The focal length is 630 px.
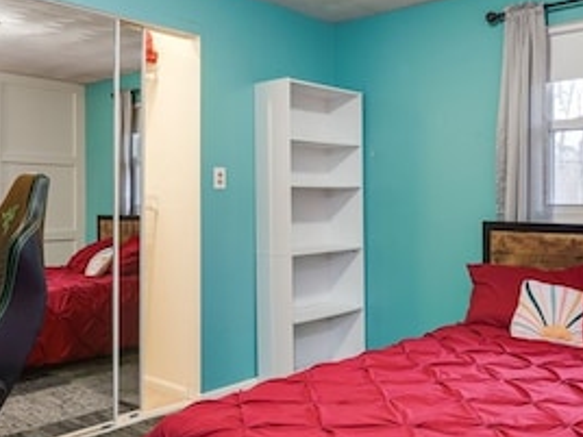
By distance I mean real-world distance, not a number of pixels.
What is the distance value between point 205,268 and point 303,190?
2.96ft

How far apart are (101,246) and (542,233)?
2365 mm

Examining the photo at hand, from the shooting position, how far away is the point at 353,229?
4.34 meters

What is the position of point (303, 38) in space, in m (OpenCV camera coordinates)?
(0.11, -1.25, 4.33)

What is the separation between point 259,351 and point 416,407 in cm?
231

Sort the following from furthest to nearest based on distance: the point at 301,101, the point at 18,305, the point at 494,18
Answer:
the point at 301,101 > the point at 494,18 > the point at 18,305

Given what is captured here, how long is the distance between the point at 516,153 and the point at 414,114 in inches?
35.5

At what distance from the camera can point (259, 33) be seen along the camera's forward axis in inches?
159

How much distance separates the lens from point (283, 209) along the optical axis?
3935 mm

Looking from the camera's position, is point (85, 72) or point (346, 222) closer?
point (85, 72)

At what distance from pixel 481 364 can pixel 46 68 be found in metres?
2.66

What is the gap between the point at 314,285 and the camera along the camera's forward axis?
4406 mm

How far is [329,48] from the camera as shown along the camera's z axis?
14.8 feet

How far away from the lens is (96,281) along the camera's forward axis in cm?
368

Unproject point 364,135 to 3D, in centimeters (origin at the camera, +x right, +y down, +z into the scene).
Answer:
(53, -58, 432)

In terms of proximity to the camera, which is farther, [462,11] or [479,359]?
[462,11]

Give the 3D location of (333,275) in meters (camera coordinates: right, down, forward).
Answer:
(0.33, 0.39, 4.44)

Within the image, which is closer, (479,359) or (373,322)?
(479,359)

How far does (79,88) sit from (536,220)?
8.40 feet

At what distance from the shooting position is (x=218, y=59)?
385 cm

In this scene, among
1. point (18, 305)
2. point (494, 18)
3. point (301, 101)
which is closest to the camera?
point (18, 305)

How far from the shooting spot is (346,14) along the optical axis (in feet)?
14.0

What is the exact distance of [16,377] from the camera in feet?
7.34
